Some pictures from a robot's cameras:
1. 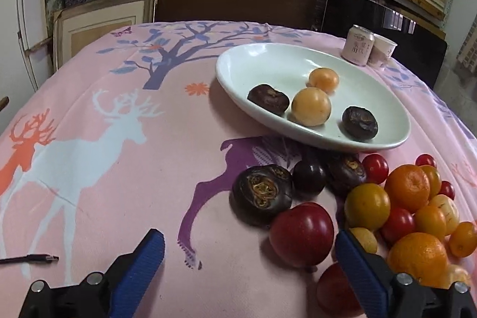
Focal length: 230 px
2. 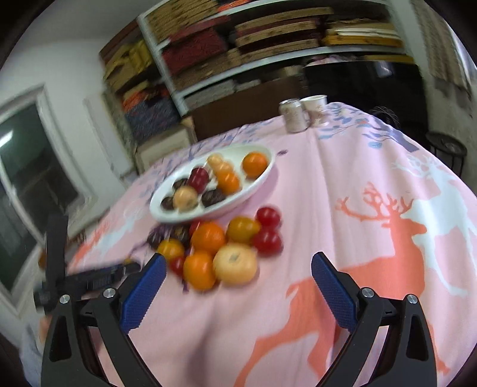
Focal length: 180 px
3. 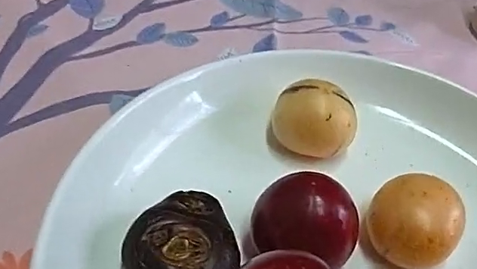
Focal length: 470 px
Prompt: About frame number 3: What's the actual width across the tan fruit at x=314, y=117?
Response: The tan fruit at x=314, y=117 measures 4.1 centimetres across.

